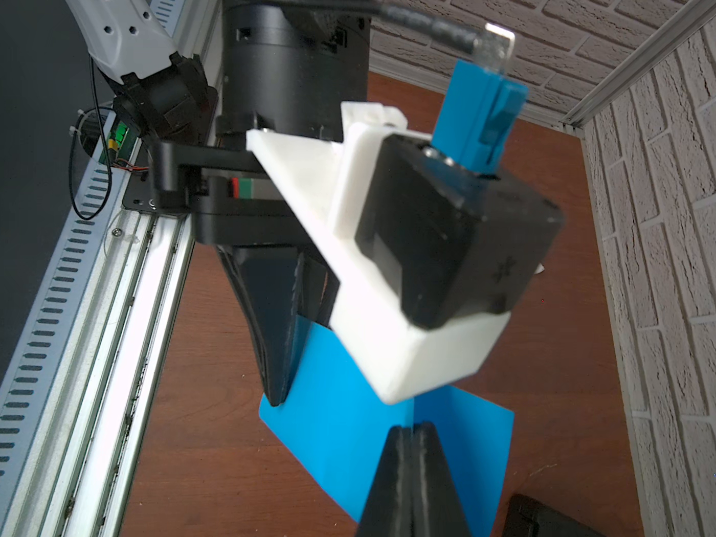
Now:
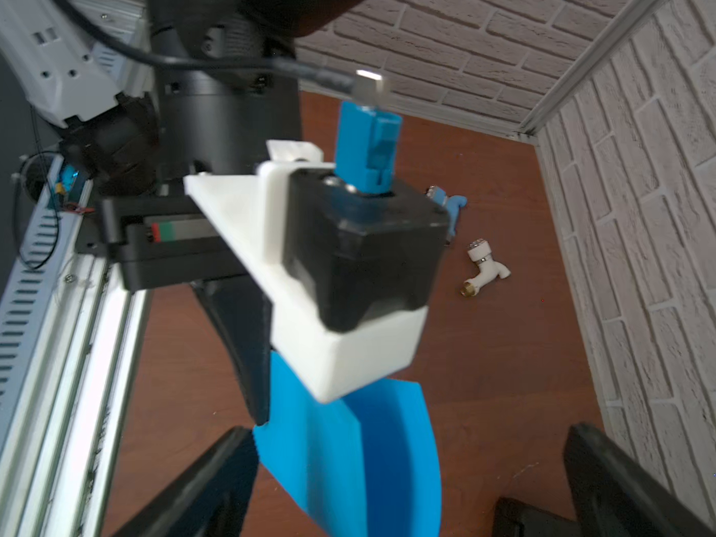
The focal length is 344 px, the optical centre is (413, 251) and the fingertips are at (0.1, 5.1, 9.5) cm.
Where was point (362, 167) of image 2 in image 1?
[474, 140]
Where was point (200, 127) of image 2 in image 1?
[266, 80]
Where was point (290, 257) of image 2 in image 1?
[369, 234]
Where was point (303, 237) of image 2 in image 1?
[394, 213]
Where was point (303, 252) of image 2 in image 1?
[387, 230]
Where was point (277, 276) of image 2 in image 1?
[350, 254]
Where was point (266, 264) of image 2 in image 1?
[338, 238]
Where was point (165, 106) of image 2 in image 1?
[232, 54]
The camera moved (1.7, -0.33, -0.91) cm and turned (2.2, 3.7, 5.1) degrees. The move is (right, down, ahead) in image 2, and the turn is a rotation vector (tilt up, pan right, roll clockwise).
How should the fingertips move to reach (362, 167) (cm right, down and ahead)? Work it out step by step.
In image 1: (474, 140)
Lens distortion: small
With the camera's turn undone = (474, 140) rotated by (-2.2, -3.7, -5.1) degrees = (441, 151)
Parallax in x = 441 − 362 = 79 px
Pixels from centre = 441 − 413 = 28 px
Depth = (focal length × move right − pixels from centre × move ahead) / parallax = (344 × 1.7 − 28 × (-0.91)) / 79 = (584.8 − (-25.48)) / 79 = 610.28 / 79 = 7.7 cm
Right of the camera ≈ -1.1 cm
Down from the camera ≈ -1.7 cm
Offset = (right, down, depth) − fingertips = (-1.1, -1.7, 7.7) − (0.1, 5.1, 9.5) = (-1.2, -6.8, -1.8) cm
Would the fingertips close on that exact spot? no
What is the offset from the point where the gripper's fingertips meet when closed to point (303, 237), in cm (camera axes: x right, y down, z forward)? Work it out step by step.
In image 1: (394, 213)
Lens distortion: small
With the camera's turn undone = (394, 213) rotated by (-2.2, -3.7, -5.1) degrees = (369, 229)
Parallax in x = 369 − 303 = 66 px
Pixels from centre = 369 − 413 = -44 px
Depth = (focal length × move right − pixels from centre × move ahead) / parallax = (344 × 1.7 − (-44) × (-0.91)) / 66 = (584.8 − 40.04) / 66 = 544.76 / 66 = 8.3 cm
Right of the camera = (x − centre x) × depth / focal length = (303 − 413) × 8.3 / 344 = -2.7 cm
Down from the camera = (y − centre y) × depth / focal length = (237 − 251) × 8.3 / 344 = -0.3 cm
Offset = (right, down, depth) − fingertips = (-2.7, -0.3, 8.3) − (0.1, 5.1, 9.5) = (-2.8, -5.4, -1.2) cm
Would the fingertips close on that exact spot? no
